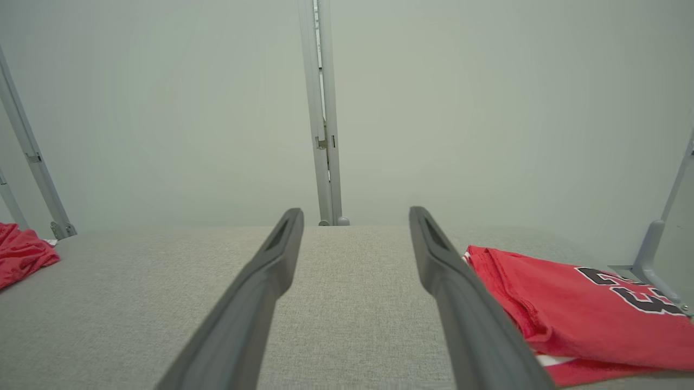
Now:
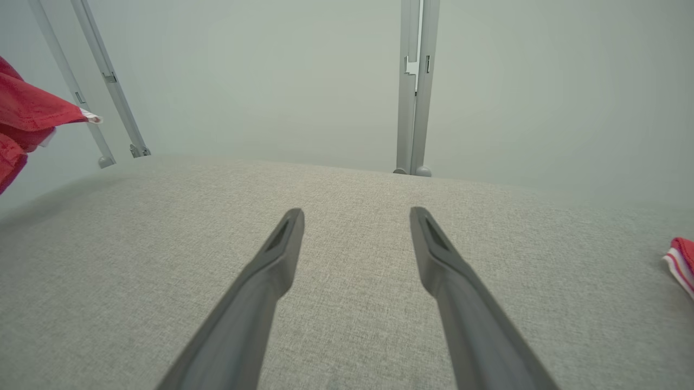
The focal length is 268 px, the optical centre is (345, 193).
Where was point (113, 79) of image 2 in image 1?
[37, 159]
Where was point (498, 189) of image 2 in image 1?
[380, 230]
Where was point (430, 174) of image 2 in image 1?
[349, 222]
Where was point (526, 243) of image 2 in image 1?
[387, 261]
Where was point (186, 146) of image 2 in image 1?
[117, 219]
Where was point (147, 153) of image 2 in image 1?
[71, 229]
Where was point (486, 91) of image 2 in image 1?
[376, 159]
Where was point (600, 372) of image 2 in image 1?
[412, 321]
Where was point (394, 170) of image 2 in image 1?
[319, 222]
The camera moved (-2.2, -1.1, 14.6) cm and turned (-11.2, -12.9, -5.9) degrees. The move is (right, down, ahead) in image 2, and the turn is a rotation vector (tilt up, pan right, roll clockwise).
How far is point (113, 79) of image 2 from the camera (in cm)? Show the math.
Match in image 1: (37, 159)
Lens distortion: too large to triangulate
Estimated depth ≈ 91.3 cm
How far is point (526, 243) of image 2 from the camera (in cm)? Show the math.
Match in image 1: (387, 261)
Lens distortion: small
Without the rotation = (387, 261) rotated by (11.2, 12.9, 5.9) degrees = (445, 217)
Shift in x = 445 − 526 = -81 px
Pixels from centre = 445 − 345 = 100 px
Depth = (focal length × move right − pixels from centre × move ahead) ÷ shift = (268 × (-2.2) − 100 × 14.6) ÷ (-81) = (-589.6 − 1460) ÷ (-81) = -2049.6 ÷ (-81) = 25.3 cm
